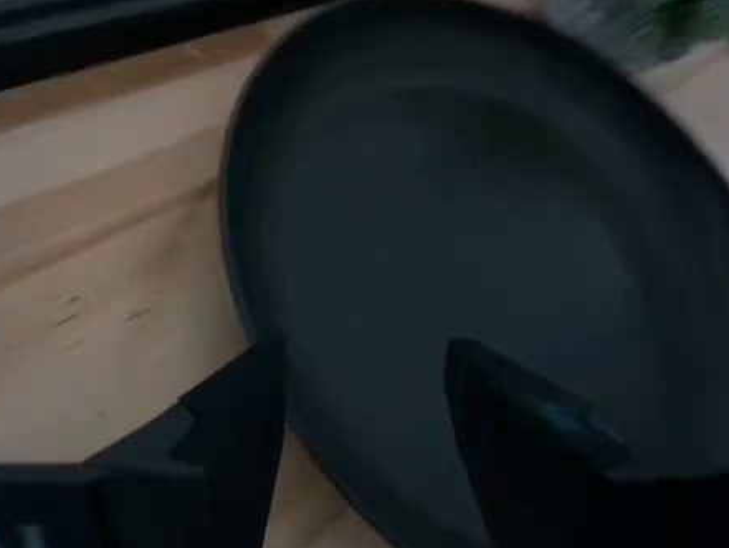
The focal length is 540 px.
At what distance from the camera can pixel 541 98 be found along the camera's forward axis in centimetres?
26.8

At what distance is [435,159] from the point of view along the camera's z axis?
231 mm

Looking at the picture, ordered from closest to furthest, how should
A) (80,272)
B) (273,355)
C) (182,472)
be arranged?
(182,472) < (273,355) < (80,272)

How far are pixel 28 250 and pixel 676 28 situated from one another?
292mm

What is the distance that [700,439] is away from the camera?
217mm

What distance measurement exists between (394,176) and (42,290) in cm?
13.4

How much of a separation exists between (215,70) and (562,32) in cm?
16.6

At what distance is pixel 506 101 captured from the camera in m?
0.262

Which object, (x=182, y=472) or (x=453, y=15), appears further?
(x=453, y=15)

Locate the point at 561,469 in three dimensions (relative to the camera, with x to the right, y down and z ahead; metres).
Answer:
(0.024, 0.024, 0.068)

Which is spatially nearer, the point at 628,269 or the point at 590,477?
the point at 590,477

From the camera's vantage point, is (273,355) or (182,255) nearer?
(273,355)

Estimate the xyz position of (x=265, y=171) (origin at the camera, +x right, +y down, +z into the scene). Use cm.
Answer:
(-3.5, -3.6, 18.8)

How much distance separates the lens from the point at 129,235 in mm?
166

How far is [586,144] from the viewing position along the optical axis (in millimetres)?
272

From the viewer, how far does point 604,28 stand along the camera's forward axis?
28.1cm

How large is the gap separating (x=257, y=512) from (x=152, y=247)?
11.2 centimetres

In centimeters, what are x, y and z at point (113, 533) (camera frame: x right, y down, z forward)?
(-1.6, 1.7, 3.4)

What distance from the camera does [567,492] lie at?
67 millimetres

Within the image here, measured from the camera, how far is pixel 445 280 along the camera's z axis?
0.208m

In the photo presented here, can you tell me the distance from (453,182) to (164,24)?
131mm

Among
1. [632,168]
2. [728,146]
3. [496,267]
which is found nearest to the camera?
[496,267]

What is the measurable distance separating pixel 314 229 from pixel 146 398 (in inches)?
3.19
